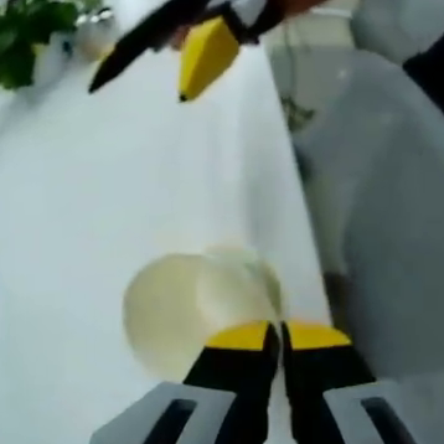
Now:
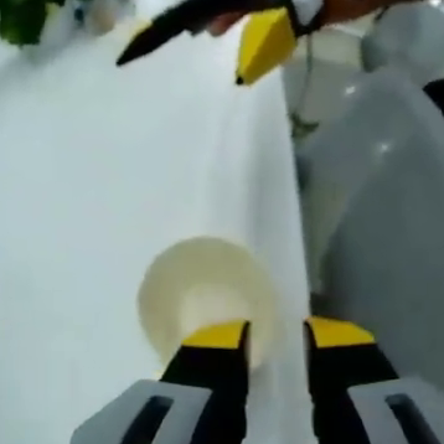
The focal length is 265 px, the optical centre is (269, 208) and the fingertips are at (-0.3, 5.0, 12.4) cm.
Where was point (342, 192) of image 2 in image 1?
[344, 180]
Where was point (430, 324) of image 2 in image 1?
[438, 300]
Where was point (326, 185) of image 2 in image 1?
[328, 175]
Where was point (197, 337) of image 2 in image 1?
[220, 338]
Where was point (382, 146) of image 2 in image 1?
[375, 130]
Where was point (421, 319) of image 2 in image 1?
[428, 297]
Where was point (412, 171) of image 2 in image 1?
[407, 154]
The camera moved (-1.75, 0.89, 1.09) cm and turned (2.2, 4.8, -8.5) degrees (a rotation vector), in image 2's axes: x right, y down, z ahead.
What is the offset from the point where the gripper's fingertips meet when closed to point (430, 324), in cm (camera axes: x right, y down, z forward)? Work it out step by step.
Same point in image 1: (438, 300)
Lens distortion: too large to triangulate
Estimated depth ≈ 15.7 cm
Right of the camera ≈ 12.1 cm
Down from the camera ≈ 8.6 cm
Offset = (right, down, depth) - fingertips = (12.1, 8.6, 15.7) - (-0.3, 5.0, 12.4) = (12.4, 3.6, 3.3) cm
Would the fingertips close on that exact spot? no
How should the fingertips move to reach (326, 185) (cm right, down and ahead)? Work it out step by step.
Same point in image 1: (328, 175)
Lens distortion: small
Without the rotation = (328, 175) rotated by (-2.2, -4.8, 8.5) degrees = (308, 193)
Disparity in x = 308 - 326 = -18 px
Pixels from centre = 308 - 269 = 39 px
Depth = (focal length * move right - pixels from centre * move ahead) / disparity = (265 * (-1.75) - 39 * 1.09) / (-18) = (-463.75 - 42.51) / (-18) = -506.26 / (-18) = 28.1 cm
Right of the camera ≈ 6.2 cm
Down from the camera ≈ -2.5 cm
Offset = (right, down, depth) - fingertips = (6.2, -2.5, 28.1) - (-0.3, 5.0, 12.4) = (6.5, -7.5, 15.7) cm
Would the fingertips close on that exact spot? no
